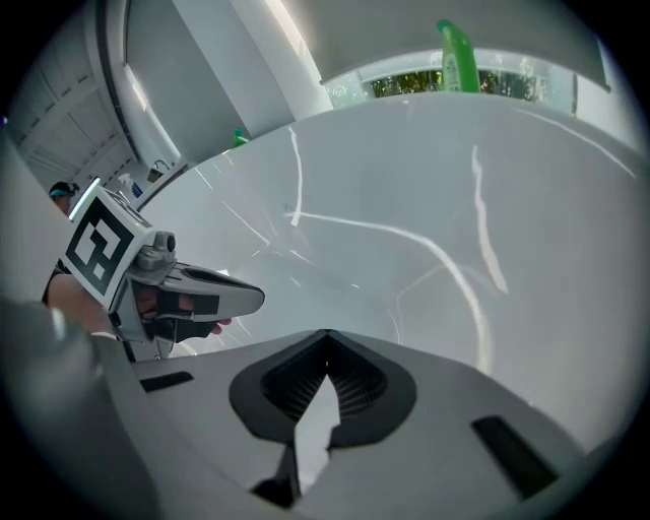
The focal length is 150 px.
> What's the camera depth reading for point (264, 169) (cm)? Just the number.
37.6
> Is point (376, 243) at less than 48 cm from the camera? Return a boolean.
True
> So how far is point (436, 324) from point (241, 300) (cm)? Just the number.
29.6
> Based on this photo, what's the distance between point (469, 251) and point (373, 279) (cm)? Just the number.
22.2
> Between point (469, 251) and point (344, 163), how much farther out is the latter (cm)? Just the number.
9.6
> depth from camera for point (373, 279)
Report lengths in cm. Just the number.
34.8
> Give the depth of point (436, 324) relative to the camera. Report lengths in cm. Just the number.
22.0
